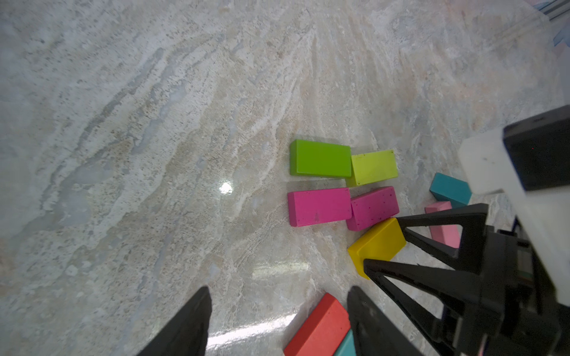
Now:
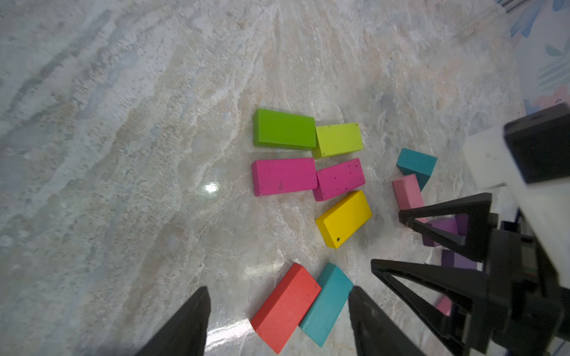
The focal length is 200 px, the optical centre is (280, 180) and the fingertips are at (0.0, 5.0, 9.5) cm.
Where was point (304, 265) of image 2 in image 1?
[336, 295]
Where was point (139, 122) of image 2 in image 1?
[186, 155]
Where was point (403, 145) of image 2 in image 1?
[436, 170]
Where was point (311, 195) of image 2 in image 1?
[344, 223]
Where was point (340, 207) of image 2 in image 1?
[374, 236]
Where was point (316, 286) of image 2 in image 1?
[348, 319]
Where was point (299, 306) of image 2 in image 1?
[332, 339]
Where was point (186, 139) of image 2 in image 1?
[228, 171]
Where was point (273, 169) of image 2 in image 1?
[309, 200]
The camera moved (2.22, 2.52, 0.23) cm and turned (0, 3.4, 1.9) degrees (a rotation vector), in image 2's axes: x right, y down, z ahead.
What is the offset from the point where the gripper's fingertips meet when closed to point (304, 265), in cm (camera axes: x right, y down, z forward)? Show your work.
Match in image 1: (336, 295)
Lens distortion: small, but non-square pixels can throw off triangulation
Depth ≈ 19.5 cm
Right of the camera ≈ 2.4 cm
Down from the camera ≈ 7.7 cm
From the fingertips = (right, down, depth) - fingertips = (2.4, 7.7, 19.5) - (0.0, 5.0, 9.5) = (2.4, 2.7, 10.0) cm
Is that point where the fingertips would close? no
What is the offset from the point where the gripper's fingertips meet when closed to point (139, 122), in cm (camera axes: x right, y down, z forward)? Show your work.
Match in image 1: (186, 155)
Lens distortion: small
Corrected for the turn = (186, 155) rotated by (0, -3.4, -1.9) degrees = (170, 158)
Parallax in y = 158 - 122 = 36 px
Pixels from centre = 158 - 180 = -22 px
Depth = (focal length · move down - pixels from centre · move ahead) / parallax = (200 · 2.52 - (-22) · 0.23) / 36 = (504 - (-5.06)) / 36 = 509.06 / 36 = 14.1 cm
Right of the camera ≈ -10.0 cm
Down from the camera ≈ -3.9 cm
From the fingertips = (right, down, depth) - fingertips = (-10.0, -3.9, 14.1) - (0.0, 5.0, 9.5) = (-10.0, -8.9, 4.6) cm
Is that point where the fingertips would close? no
